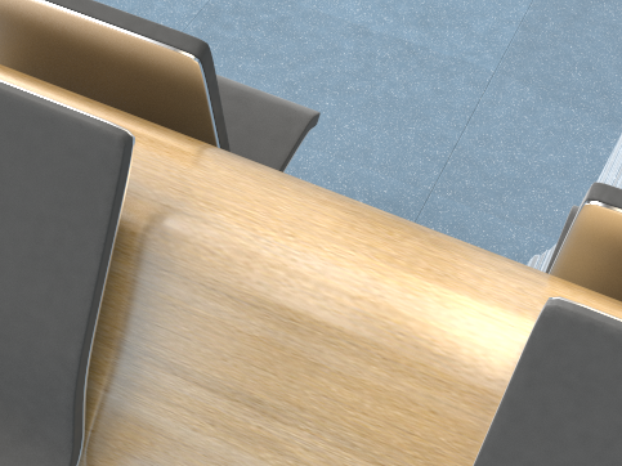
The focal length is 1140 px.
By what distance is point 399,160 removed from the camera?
2635mm

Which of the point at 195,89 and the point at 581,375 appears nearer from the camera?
the point at 581,375

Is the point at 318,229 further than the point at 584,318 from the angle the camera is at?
Yes

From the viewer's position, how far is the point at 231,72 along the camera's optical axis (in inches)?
109

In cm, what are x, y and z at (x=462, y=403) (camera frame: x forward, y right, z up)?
(130, 17, -19)

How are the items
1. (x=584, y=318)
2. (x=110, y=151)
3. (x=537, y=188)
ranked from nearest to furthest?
(x=584, y=318) → (x=110, y=151) → (x=537, y=188)

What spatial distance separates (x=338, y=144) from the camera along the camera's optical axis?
2646 millimetres

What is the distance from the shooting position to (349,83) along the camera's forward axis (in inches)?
111

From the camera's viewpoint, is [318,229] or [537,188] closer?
[318,229]

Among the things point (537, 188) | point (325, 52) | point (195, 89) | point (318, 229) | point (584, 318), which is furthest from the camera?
point (325, 52)

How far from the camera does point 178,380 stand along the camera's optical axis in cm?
142

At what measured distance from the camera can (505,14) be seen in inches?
121

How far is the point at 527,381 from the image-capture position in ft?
3.91

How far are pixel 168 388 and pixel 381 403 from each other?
278 millimetres

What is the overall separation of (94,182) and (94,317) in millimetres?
179

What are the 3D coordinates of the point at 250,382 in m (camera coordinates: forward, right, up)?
(1.38, -0.07, -0.18)

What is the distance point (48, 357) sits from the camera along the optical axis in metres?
1.38

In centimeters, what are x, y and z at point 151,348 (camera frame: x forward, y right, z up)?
(141, -20, -14)

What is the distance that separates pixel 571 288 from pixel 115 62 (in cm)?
63

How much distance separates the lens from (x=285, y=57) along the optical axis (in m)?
2.85

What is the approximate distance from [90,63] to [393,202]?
3.75 feet

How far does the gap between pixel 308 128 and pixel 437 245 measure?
0.76 meters

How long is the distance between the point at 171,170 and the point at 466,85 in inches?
63.1
